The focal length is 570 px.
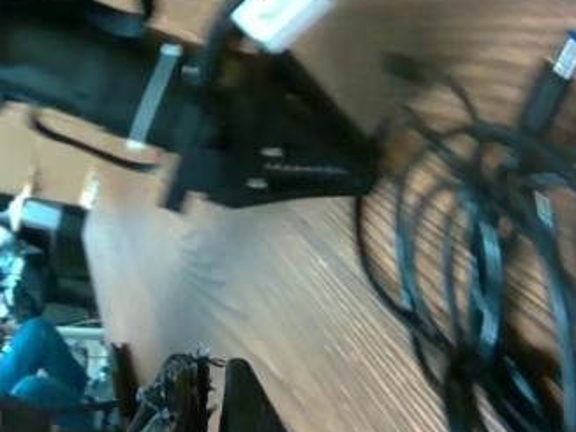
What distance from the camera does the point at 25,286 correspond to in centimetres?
320.3

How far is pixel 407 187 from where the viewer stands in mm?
294

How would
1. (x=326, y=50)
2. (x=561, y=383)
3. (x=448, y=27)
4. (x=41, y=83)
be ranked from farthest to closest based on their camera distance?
1. (x=326, y=50)
2. (x=448, y=27)
3. (x=41, y=83)
4. (x=561, y=383)

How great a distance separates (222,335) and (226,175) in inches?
8.43

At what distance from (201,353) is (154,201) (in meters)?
0.246

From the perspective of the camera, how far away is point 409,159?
0.970 feet

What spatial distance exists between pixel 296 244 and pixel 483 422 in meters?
0.168

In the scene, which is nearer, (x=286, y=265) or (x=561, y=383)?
(x=561, y=383)

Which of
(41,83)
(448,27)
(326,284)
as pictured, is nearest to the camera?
(41,83)

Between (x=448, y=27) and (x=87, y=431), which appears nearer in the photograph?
(x=448, y=27)

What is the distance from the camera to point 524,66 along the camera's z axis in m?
0.244

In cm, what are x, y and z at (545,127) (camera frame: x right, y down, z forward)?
(9.4, -3.3, 22.2)

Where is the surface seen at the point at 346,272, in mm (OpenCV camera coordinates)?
(31, 31, 328)

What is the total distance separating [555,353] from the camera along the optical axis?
0.711ft

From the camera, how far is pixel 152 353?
1.931 ft

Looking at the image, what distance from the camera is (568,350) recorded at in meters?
0.190

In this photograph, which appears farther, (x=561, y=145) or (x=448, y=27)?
(x=448, y=27)

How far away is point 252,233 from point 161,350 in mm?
207

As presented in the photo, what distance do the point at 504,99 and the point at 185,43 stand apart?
14.3cm

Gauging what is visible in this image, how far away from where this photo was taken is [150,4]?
260 mm

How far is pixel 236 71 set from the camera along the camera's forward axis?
255mm

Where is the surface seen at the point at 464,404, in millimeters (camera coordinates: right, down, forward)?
(68, 73, 239)

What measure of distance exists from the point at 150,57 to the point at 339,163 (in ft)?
0.345
